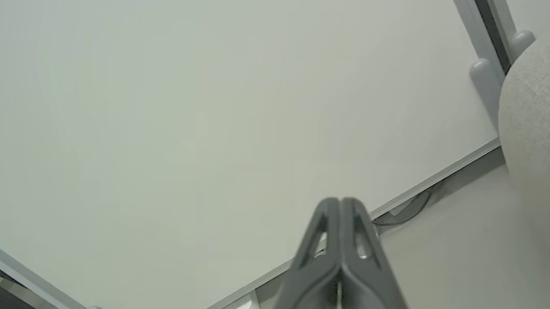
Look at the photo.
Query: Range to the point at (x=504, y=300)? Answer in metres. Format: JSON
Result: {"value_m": 0.52}
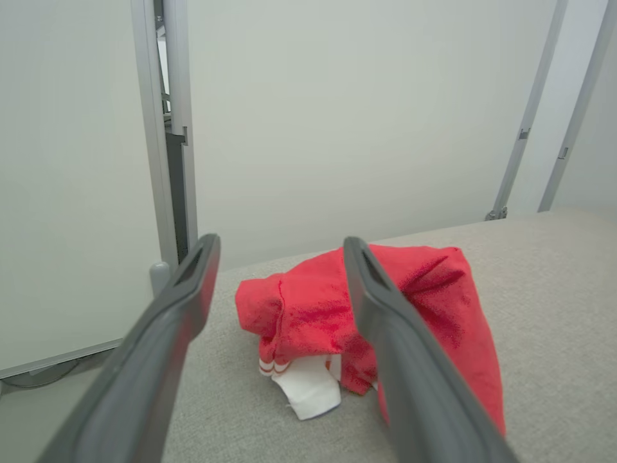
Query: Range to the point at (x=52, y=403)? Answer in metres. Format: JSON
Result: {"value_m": 0.56}
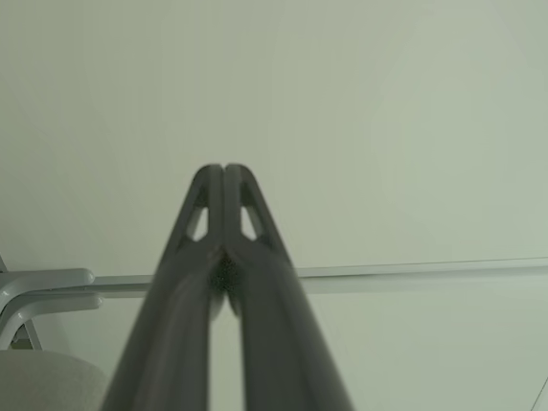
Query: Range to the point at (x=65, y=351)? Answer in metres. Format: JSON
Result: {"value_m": 1.06}
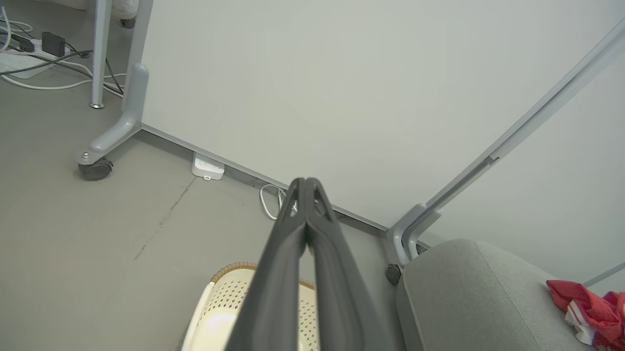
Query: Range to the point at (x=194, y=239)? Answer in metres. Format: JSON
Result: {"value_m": 0.59}
